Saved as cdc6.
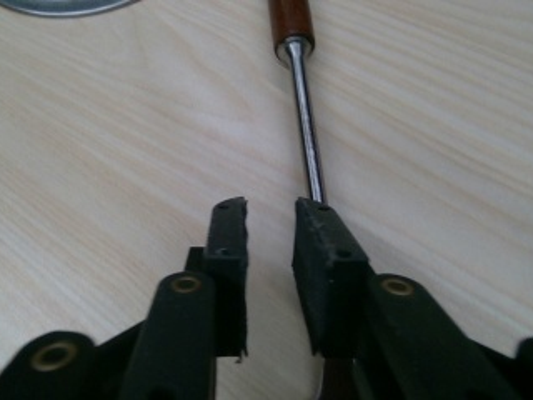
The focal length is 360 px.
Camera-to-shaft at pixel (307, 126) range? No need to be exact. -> 14 cm
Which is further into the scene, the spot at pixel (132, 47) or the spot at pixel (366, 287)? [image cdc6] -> the spot at pixel (132, 47)
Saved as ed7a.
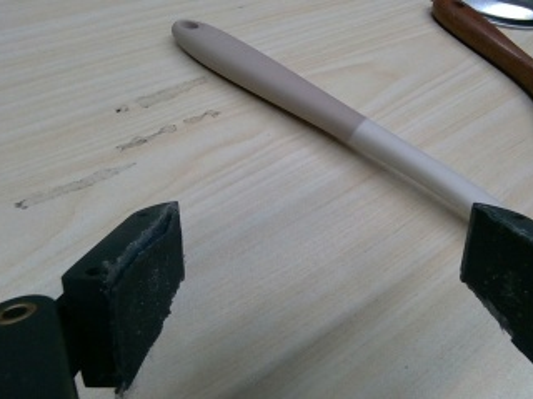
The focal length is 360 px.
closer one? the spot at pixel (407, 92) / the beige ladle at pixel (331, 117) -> the beige ladle at pixel (331, 117)
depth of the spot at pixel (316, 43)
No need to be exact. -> 23 cm
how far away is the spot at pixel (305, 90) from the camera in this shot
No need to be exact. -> 18 cm
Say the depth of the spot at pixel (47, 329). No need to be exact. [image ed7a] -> 6 cm
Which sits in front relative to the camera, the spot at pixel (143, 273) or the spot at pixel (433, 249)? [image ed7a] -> the spot at pixel (143, 273)
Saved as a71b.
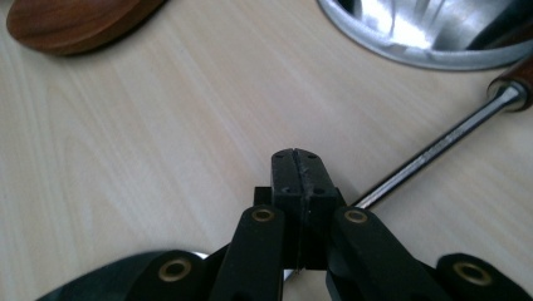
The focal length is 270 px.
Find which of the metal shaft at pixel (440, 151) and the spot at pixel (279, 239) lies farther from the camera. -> the metal shaft at pixel (440, 151)
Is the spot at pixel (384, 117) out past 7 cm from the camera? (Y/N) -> Y
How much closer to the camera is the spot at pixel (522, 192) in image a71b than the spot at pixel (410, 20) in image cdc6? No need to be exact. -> 6 cm
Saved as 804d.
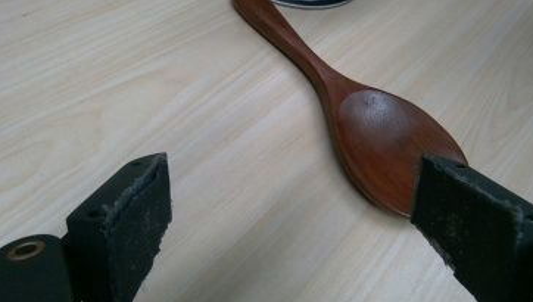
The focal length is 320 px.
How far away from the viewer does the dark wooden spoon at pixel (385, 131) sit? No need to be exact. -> 20 cm
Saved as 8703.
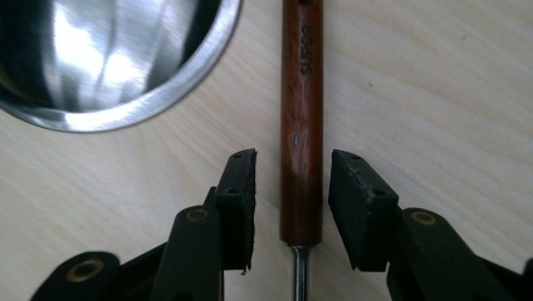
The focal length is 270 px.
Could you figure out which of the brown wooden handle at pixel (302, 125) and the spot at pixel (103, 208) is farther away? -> the spot at pixel (103, 208)
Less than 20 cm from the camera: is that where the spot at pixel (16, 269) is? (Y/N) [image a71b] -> Y
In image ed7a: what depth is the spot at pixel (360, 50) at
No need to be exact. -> 23 cm
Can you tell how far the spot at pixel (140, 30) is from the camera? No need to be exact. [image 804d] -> 22 cm
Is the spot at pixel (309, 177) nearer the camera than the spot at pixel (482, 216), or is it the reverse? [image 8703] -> the spot at pixel (309, 177)
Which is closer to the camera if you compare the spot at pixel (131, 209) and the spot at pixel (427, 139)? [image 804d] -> the spot at pixel (131, 209)
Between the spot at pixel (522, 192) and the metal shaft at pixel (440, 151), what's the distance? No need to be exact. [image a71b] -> 3 cm
